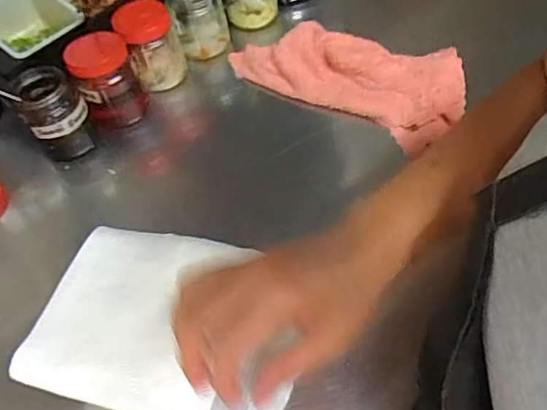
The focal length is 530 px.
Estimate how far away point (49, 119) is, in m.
0.552
